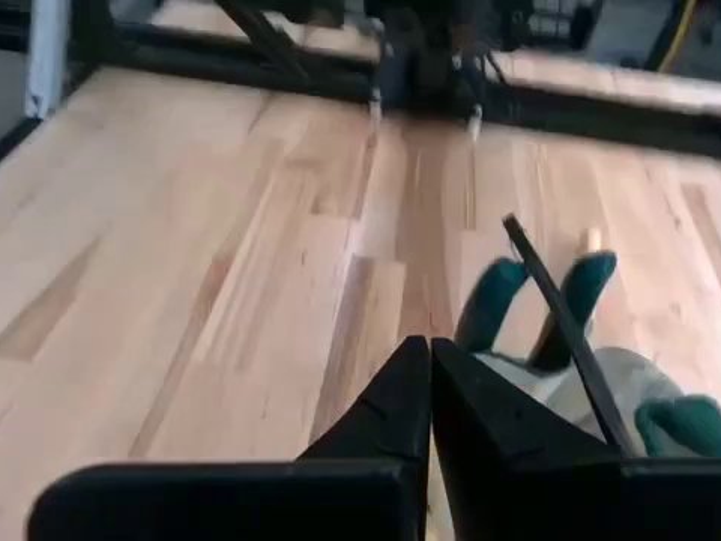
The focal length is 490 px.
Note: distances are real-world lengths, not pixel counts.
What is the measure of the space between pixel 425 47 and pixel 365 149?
0.120 m

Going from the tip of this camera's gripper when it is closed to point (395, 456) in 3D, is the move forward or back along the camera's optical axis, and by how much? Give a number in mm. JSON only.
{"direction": "back", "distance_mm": 51}

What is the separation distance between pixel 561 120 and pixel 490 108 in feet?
0.263

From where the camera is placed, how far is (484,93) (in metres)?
0.516

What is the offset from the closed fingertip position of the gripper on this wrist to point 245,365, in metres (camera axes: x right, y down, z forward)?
(-0.091, 0.043, 0.212)

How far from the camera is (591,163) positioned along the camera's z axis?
49.0 centimetres

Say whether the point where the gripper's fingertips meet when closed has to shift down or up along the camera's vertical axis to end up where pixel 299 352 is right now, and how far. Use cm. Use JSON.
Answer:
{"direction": "down", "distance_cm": 3.6}

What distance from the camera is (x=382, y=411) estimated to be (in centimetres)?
7.0

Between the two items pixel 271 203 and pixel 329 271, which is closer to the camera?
pixel 329 271

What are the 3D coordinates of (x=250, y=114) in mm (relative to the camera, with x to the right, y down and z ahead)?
(-113, -161, 509)

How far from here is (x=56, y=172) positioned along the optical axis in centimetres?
43.5

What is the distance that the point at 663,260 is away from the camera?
40.4 centimetres

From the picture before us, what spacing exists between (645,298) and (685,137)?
0.831 ft

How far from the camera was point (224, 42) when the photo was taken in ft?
1.866

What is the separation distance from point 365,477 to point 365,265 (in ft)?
1.146

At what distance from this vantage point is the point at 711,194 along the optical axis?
1.534ft

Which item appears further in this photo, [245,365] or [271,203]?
[271,203]

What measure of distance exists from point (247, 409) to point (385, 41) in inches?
16.36

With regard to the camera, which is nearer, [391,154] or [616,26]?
[391,154]

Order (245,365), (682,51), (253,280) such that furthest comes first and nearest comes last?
(682,51) > (253,280) > (245,365)

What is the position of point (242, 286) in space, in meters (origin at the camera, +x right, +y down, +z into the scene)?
(-0.086, 0.012, 0.363)

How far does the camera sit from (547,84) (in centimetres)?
56.7

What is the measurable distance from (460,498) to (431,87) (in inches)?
19.44

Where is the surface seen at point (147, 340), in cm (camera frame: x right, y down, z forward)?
(-14.0, 4.6, 33.0)

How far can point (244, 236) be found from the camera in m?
0.397

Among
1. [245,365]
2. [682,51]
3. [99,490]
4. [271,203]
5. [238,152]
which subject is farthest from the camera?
[682,51]

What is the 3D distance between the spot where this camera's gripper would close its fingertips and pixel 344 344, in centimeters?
23.0
